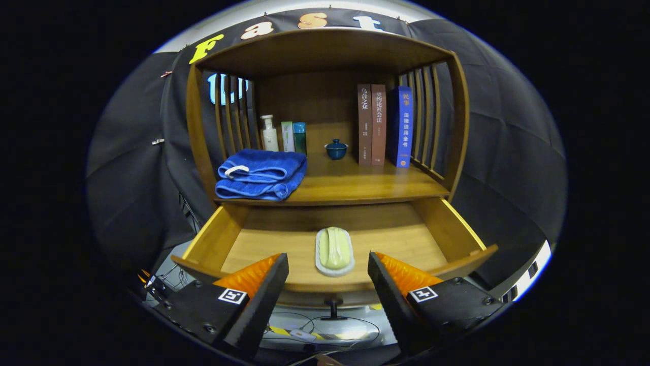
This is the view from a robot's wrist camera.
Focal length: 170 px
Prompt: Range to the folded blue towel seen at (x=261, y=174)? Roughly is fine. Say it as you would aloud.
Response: Three hundred fourteen millimetres.

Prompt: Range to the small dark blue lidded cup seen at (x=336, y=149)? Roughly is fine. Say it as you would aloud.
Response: Four hundred seventy-five millimetres.

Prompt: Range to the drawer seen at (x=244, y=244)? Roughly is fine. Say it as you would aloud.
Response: Three hundred forty-three millimetres.

